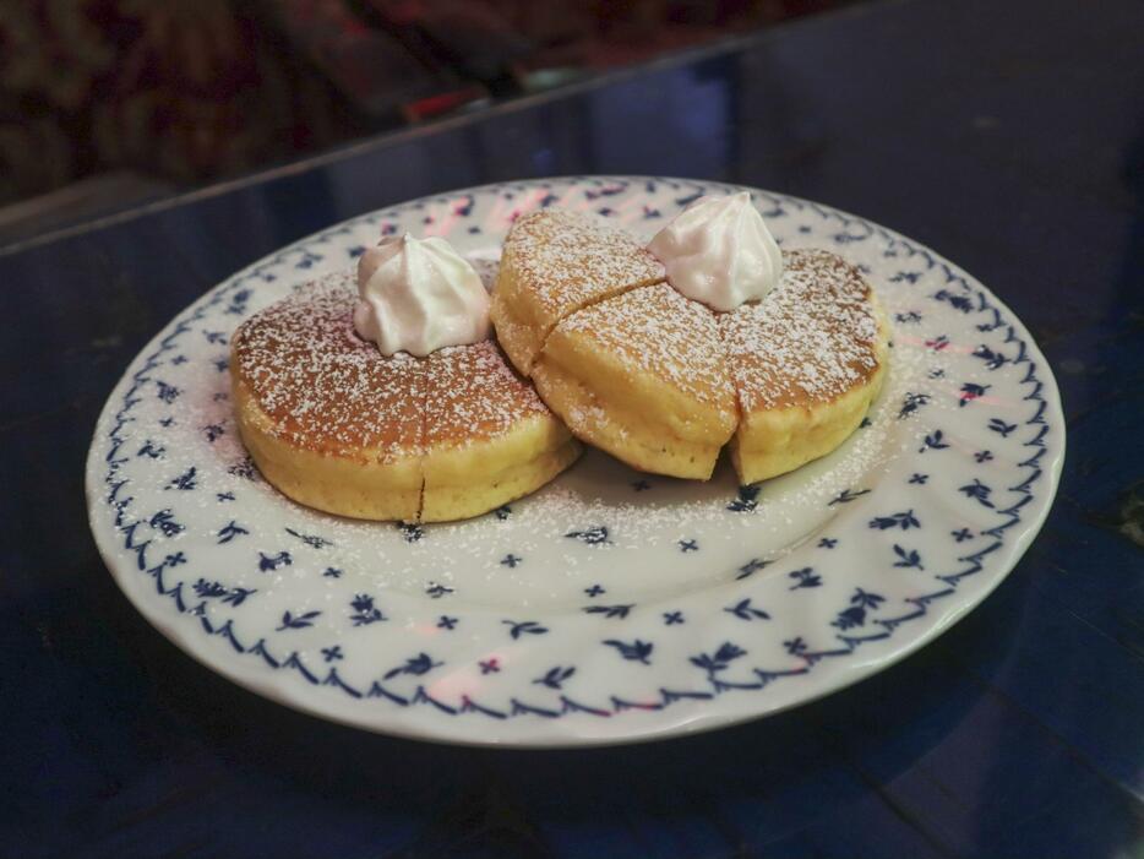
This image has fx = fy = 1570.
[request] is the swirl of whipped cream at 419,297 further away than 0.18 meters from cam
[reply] Yes
